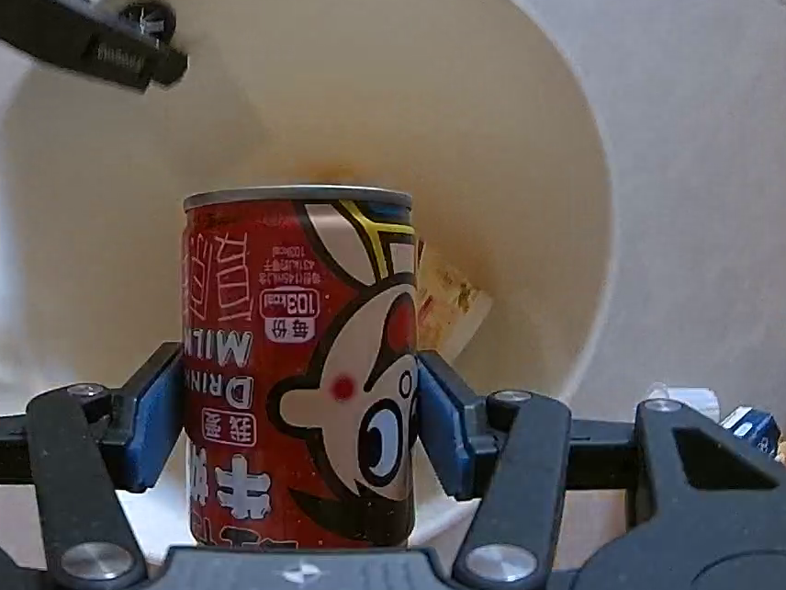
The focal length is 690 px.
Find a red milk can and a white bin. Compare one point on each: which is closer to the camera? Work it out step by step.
Red milk can: pixel (297, 364), depth ≈ 10.8 cm
White bin: pixel (562, 145), depth ≈ 22.5 cm
Comparison: 10.8 < 22.5
Answer: red milk can
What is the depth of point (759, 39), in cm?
47.5
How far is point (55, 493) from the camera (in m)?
0.069
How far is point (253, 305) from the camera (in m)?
0.110
